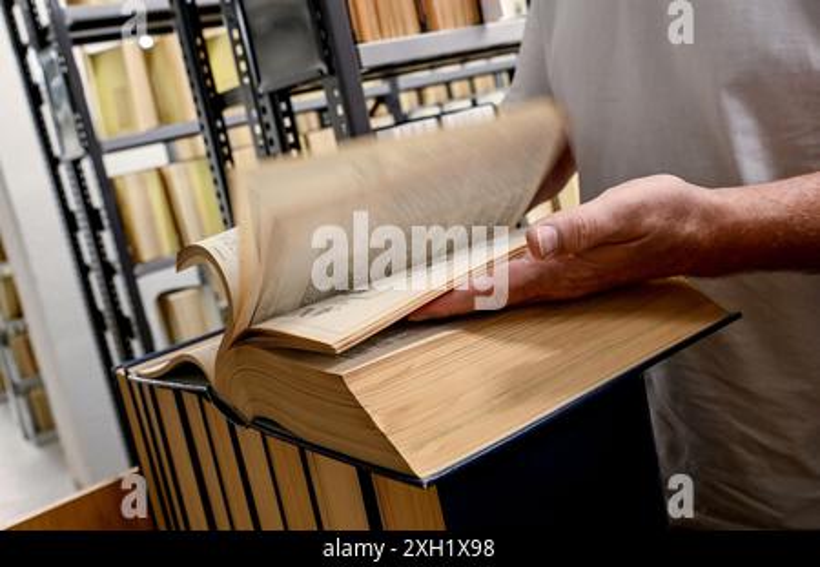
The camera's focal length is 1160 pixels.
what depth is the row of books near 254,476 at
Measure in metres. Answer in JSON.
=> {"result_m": 0.72}
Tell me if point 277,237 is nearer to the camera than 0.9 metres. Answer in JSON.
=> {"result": true}
